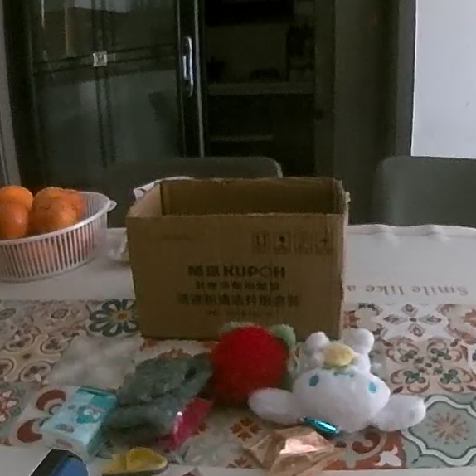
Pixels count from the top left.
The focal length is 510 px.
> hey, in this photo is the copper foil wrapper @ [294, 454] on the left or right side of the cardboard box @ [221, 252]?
right
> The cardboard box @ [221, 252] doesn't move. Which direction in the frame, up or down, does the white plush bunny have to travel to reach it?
up
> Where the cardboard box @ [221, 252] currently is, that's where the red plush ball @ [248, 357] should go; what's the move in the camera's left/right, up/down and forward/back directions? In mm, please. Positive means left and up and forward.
[+35, +100, +72]
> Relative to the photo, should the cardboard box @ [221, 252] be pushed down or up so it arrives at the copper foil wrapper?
down
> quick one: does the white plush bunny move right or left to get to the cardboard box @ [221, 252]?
left
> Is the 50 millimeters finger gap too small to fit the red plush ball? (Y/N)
Y.
